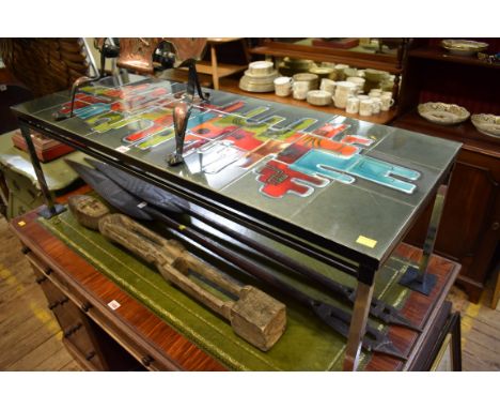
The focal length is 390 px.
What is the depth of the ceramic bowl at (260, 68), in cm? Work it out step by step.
Endpoints: (247, 69), (273, 68)
Physical span ~ 16.3 cm
Apparent span = sqrt((273 - 247)**2 + (69 - 68)**2) = 26 px
Depth = focal length * physical span / apparent span = 390 * 16.3 / 26 = 244.5 cm
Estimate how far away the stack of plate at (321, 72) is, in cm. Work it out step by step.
Endpoints: (309, 70), (336, 71)
Physical span ~ 16.8 cm
Apparent span = sqrt((336 - 309)**2 + (71 - 70)**2) = 27 px
Depth = focal length * physical span / apparent span = 390 * 16.8 / 27 = 242.7 cm
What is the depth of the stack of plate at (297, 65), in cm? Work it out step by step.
Endpoints: (276, 65), (309, 70)
Physical span ~ 21.9 cm
Apparent span = sqrt((309 - 276)**2 + (70 - 65)**2) = 33 px
Depth = focal length * physical span / apparent span = 390 * 21.9 / 33 = 258.8 cm
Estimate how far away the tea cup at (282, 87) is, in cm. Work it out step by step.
Endpoints: (282, 76), (282, 97)
Physical span ~ 12.7 cm
Apparent span = 97 - 76 = 21 px
Depth = focal length * physical span / apparent span = 390 * 12.7 / 21 = 235.9 cm
